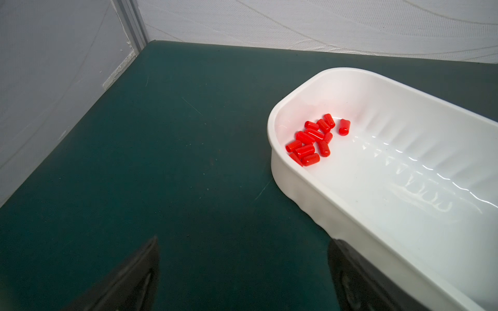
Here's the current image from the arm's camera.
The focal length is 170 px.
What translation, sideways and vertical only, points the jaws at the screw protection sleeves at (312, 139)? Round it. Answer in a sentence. The gripper is lined up with the screw protection sleeves at (312, 139) once it moves 8 centimeters right and 0 centimeters up.
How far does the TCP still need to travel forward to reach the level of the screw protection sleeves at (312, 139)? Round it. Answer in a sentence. Only counting the approach direction, the screw protection sleeves at (312, 139) are forward of the fingertip plane by 13 centimeters.
